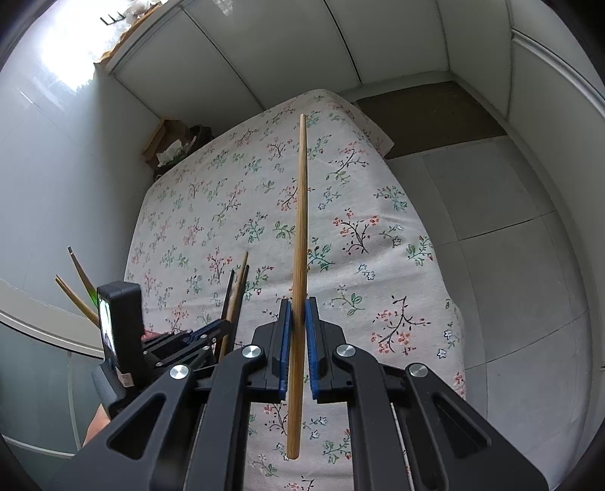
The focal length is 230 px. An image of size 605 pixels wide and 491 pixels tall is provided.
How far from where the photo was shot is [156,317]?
1.148 ft

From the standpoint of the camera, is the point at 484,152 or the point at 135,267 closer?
the point at 135,267

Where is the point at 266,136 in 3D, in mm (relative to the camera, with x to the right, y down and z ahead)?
(-60, -213, 399)

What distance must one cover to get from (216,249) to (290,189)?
0.471 feet

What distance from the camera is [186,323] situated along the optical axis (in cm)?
31.2

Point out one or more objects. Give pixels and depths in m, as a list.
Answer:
- tiled floor (492, 226): 0.433 m

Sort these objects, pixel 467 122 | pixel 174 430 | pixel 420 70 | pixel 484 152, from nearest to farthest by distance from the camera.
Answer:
pixel 174 430
pixel 484 152
pixel 467 122
pixel 420 70

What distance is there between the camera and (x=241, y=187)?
1.215 ft

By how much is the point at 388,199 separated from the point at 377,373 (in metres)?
0.231

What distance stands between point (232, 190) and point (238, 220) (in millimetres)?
69

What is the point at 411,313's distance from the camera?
18.9cm

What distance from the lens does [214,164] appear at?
1.454 feet

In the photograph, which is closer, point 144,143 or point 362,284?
point 362,284

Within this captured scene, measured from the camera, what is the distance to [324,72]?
2.202 ft

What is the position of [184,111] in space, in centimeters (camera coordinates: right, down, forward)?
(-47.4, -57.6, 75.6)

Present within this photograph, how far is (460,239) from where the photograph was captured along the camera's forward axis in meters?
0.465

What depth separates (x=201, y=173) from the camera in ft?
1.487

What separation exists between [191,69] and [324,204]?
804 millimetres
